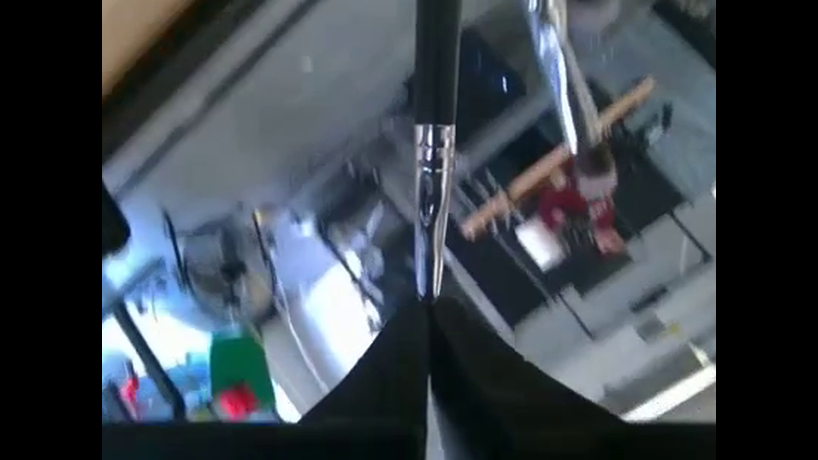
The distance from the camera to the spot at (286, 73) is 1.81 m.
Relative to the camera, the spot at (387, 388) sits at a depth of 0.06 m.
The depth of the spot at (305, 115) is 2.20 m.
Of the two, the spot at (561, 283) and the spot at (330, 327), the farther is the spot at (330, 327).
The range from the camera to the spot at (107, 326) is 2.61 m.
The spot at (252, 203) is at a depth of 2.62 m.
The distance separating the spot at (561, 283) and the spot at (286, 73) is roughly 2.39 m.
